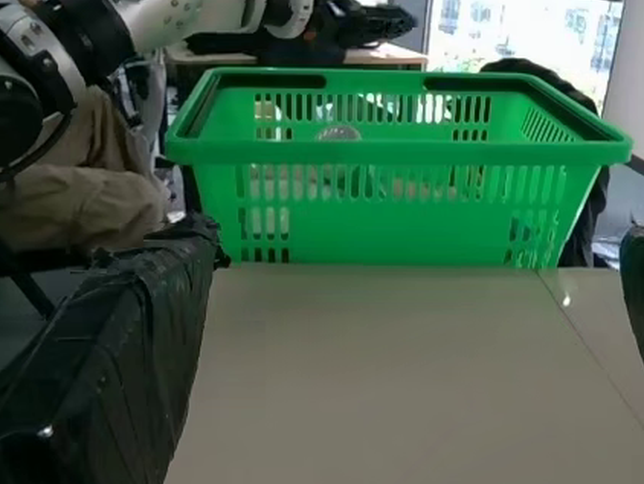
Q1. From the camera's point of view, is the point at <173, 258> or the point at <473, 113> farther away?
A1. point at <473, 113>

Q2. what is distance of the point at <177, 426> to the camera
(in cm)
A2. 9

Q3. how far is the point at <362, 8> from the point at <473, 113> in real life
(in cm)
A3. 25

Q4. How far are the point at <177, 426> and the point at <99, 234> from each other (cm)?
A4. 124

